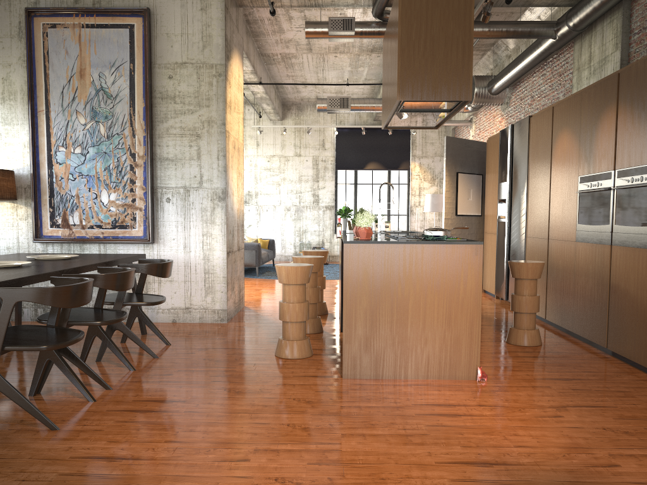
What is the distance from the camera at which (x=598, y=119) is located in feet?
20.6

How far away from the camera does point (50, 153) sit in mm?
7578

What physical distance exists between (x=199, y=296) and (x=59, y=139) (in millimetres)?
2828

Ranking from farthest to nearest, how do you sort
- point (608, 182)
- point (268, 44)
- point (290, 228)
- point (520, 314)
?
point (290, 228) → point (268, 44) → point (520, 314) → point (608, 182)

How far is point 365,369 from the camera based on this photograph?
510 centimetres

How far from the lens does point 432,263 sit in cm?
501

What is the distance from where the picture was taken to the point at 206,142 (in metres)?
7.58

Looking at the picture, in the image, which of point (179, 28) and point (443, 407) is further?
point (179, 28)

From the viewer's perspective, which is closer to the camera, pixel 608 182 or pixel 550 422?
pixel 550 422

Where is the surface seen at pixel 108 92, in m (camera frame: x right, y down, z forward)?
(-2.88, -2.25, 7.50)

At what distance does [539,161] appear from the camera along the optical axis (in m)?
8.10

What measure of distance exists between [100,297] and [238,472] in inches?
111

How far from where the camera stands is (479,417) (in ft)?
13.5

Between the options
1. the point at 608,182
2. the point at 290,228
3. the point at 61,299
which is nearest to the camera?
the point at 61,299

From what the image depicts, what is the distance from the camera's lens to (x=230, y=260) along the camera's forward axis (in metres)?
8.02

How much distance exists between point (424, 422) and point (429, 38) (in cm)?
325

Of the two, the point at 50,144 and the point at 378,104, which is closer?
the point at 50,144

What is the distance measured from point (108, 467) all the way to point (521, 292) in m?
4.86

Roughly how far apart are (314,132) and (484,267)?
9.39 m

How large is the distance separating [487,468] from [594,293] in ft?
12.5

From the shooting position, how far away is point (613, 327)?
5904 millimetres

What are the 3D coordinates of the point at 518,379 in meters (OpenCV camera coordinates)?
(1.78, 1.09, 5.13)

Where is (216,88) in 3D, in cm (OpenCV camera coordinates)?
(-144, -232, 752)
